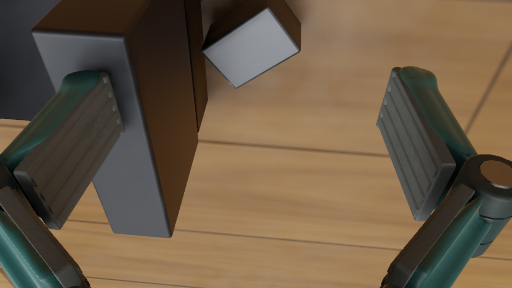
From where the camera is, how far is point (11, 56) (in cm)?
20.9

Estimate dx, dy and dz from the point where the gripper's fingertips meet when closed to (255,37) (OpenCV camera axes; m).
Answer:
(0.004, -0.036, 0.059)

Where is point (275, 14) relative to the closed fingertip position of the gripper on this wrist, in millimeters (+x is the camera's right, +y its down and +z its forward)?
(14, -45, 51)

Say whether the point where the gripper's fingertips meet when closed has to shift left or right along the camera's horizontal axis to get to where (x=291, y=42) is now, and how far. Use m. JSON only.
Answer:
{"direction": "right", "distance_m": 0.022}

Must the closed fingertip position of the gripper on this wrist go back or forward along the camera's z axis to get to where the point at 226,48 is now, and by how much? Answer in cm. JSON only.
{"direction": "forward", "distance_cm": 6.5}

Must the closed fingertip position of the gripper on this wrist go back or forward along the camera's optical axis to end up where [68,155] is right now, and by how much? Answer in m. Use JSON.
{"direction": "back", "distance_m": 0.028}

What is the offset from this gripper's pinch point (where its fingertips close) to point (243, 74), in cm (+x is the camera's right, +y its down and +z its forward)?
(-0.2, -2.0, 7.5)

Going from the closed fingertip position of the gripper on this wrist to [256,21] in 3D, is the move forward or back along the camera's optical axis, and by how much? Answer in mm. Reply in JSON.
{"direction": "forward", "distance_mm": 53}

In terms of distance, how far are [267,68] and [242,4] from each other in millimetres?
37

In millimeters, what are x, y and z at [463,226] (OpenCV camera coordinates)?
(44, 17, 83)

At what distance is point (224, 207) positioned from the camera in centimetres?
34.5

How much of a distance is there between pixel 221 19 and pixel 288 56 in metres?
0.045

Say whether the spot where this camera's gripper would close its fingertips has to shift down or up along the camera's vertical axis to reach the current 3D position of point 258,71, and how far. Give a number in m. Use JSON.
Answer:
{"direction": "up", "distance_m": 0.022}

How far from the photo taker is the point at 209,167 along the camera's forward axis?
310 millimetres

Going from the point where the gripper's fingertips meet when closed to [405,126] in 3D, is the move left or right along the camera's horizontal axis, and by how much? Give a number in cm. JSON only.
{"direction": "right", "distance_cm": 4.9}

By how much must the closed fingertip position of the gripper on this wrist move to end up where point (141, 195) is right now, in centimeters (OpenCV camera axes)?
(-4.5, 3.9, 3.3)

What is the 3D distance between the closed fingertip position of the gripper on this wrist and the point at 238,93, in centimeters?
12.3

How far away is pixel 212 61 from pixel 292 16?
4.9 cm

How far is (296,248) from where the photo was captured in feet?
1.253

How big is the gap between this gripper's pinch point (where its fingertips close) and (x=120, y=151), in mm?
54
